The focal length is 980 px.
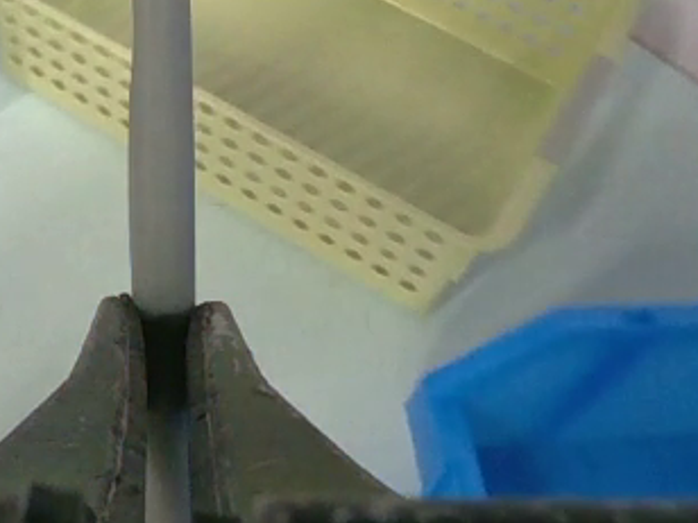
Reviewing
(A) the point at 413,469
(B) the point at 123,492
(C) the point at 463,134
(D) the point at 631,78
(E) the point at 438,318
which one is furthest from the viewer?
(D) the point at 631,78

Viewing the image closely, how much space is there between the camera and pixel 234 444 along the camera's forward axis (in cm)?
8.9

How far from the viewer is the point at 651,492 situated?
467 millimetres

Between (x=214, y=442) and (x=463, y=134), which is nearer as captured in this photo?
(x=214, y=442)

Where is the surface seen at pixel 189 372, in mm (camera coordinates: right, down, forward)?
(-18, 13, 109)

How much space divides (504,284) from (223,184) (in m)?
0.151

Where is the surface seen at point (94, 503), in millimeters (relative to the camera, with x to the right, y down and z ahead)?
(-20, 19, 74)

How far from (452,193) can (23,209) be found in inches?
8.88

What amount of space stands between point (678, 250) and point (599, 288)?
5.5 cm

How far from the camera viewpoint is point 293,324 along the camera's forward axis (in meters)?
0.475

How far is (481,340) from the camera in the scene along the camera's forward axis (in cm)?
49.4

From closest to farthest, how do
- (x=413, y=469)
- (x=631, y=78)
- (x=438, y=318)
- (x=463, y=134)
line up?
(x=413, y=469) < (x=438, y=318) < (x=463, y=134) < (x=631, y=78)

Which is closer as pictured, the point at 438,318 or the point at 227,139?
the point at 227,139

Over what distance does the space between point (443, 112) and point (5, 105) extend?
9.62 inches

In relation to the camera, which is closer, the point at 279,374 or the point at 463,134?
the point at 279,374

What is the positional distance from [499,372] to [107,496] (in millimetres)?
331

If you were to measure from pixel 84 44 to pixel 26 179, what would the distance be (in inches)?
3.16

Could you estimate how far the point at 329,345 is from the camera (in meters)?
0.474

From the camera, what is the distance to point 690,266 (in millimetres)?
546

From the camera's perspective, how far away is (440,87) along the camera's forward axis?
22.65 inches

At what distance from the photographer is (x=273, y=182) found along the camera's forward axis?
46.8 cm

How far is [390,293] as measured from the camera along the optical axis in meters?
0.490

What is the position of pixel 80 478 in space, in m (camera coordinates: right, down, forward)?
(-0.022, 0.018, 0.079)
